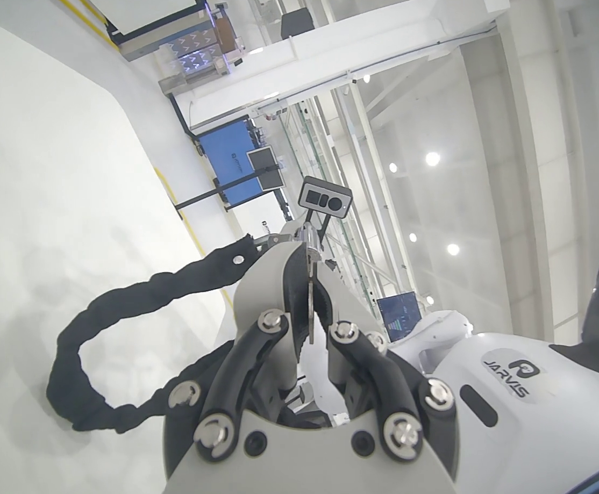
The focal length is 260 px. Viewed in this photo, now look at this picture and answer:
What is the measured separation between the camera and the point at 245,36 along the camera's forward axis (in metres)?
3.927

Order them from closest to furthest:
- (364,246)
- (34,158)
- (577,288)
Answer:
1. (34,158)
2. (577,288)
3. (364,246)

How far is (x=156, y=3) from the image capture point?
233.5 cm

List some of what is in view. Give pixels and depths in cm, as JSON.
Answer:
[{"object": "key", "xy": [310, 310], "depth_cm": 11.8}]

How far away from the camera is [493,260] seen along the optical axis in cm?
412.5

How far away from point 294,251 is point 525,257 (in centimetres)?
520.8

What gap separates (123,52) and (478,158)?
469.2 cm

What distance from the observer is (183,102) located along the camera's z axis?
3681mm

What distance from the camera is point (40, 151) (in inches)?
12.25

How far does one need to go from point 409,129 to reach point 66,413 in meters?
5.301

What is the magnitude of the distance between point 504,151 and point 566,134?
73.2 centimetres

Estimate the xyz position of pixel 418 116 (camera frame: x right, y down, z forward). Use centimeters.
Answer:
(201.0, -220.2, 430.1)

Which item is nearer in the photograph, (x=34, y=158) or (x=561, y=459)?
(x=561, y=459)

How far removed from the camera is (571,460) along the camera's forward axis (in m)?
0.212

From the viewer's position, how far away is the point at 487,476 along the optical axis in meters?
0.253

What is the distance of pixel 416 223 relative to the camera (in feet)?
16.786

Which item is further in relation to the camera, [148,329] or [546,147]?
[546,147]

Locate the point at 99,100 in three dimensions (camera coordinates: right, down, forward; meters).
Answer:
(-0.399, -0.293, 0.509)
